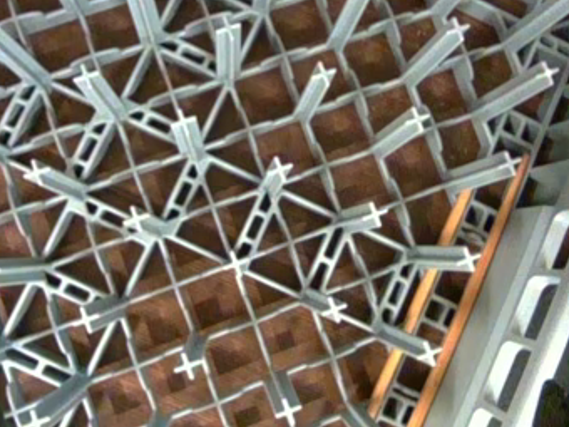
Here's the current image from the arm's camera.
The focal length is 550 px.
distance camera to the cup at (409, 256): no cup in this image
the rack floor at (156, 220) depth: 33.3cm
